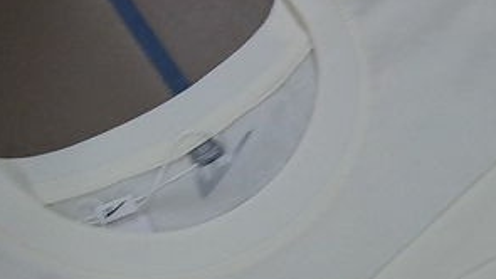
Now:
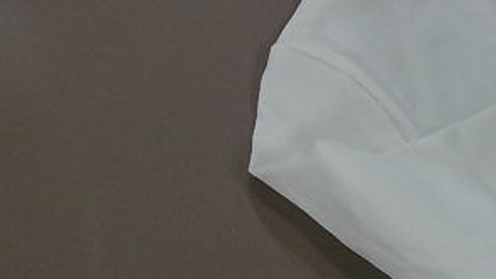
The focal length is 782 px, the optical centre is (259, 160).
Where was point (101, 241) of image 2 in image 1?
out of view
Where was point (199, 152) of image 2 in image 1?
out of view
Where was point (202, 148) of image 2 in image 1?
out of view
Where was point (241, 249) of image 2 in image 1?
out of view
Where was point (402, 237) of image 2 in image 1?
out of view
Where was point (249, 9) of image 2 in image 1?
out of view
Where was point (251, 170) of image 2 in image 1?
out of view
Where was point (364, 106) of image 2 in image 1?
out of view
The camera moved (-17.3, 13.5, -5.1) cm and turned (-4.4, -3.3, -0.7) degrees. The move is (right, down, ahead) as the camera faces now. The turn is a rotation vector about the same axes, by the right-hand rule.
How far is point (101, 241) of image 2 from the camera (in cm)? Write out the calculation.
Same point in image 1: out of view, so can't triangulate
Depth by eye: about 35.4 cm
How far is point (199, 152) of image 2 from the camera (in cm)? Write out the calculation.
Same point in image 1: out of view, so can't triangulate
Depth by eye: about 36.7 cm
